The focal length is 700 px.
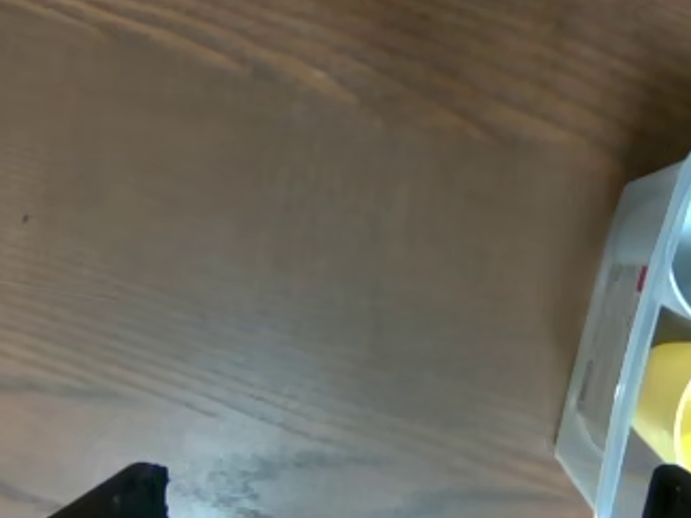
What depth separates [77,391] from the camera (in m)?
0.373

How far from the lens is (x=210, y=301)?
0.372m

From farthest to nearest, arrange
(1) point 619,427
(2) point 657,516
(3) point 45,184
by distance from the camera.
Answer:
(3) point 45,184 → (1) point 619,427 → (2) point 657,516

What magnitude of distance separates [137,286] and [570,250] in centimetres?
23.3

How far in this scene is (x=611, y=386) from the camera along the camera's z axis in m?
0.296

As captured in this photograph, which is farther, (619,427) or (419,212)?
(419,212)

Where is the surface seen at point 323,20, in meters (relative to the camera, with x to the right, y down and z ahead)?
(-0.011, -0.127, 0.369)

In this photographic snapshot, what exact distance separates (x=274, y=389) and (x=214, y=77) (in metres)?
0.167

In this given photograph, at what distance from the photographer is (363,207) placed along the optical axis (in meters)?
0.372

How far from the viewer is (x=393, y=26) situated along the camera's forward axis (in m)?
0.369

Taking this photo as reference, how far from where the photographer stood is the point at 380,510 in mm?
376

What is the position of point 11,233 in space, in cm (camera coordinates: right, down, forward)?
(-17.2, -1.3, 37.0)

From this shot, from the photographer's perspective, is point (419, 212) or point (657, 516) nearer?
point (657, 516)

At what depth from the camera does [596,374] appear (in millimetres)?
331

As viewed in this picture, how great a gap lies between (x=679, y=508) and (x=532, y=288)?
0.982 ft

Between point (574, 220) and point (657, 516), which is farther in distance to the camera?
point (574, 220)

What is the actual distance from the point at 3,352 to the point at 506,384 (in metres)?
0.266

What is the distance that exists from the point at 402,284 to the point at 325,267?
0.042 metres

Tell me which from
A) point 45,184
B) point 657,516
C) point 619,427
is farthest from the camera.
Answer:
point 45,184

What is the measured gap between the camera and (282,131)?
14.57 inches

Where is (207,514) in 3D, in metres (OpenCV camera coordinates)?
(-0.073, 0.136, 0.375)

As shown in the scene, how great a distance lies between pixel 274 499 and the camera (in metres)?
0.375
